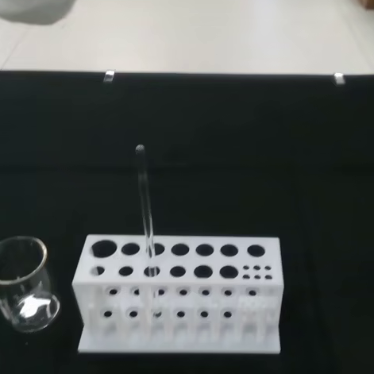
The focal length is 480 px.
Please estimate the real-world length of the rack located at x=184, y=312, taking its longest visible dimension. Measure in centimetres.
About 22.8 centimetres.
Need the farther of the rod located at x=145, y=203 and the rack located at x=184, y=312 from the camera.
The rack.
Do you know how wide the rack located at x=184, y=312 is? Measure in centimetres.
About 13.2 centimetres.
